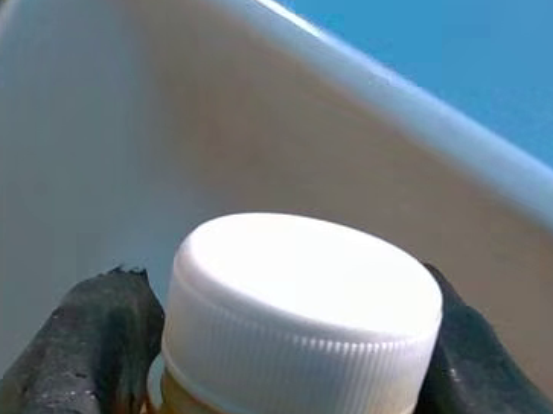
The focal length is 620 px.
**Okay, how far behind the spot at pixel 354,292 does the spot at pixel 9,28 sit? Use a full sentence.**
Behind the spot at pixel 354,292, at a greater camera distance, sits the spot at pixel 9,28, by 9.3cm.

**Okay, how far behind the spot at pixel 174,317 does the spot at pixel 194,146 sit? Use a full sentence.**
Behind the spot at pixel 174,317, at a greater camera distance, sits the spot at pixel 194,146, by 9.0cm.

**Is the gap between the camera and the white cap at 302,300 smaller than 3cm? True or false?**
False.

